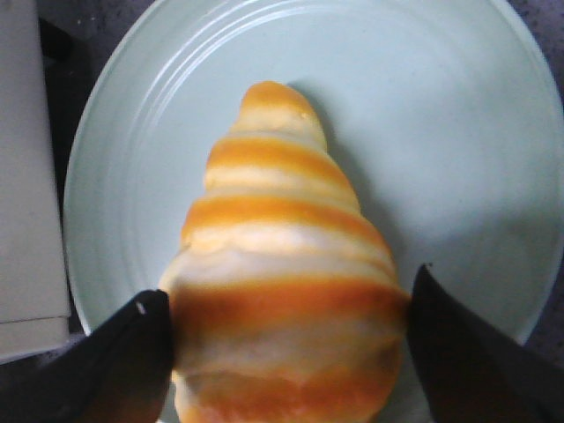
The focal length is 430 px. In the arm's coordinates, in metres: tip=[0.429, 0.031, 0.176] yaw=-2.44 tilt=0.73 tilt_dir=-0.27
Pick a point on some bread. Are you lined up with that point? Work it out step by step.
Bread: at (286, 291)
Going straight down, the gripper lands at: (290, 320)
Offset right in the picture ≈ 0.003 m
Offset up in the picture ≈ 0.008 m
Picture right, in the arm's axes = (cos(yaw), sin(yaw)) = (cos(-2.44), sin(-2.44)) = (-0.764, -0.645)
Picture up, in the arm's axes = (-sin(yaw), cos(yaw)) = (0.645, -0.764)
Move = offset right × picture right + offset up × picture up = 0.003 × (-0.764, -0.645) + 0.008 × (0.645, -0.764) = (0.003, -0.008) m
New position = tip + move = (0.429, 0.031) + (0.003, -0.008) = (0.432, 0.023) m
Distance to move = √(0.003² + (-0.008)²) = 0.009 m
Lined up (within 0.02 m)? 0.009 < 0.02, so yes
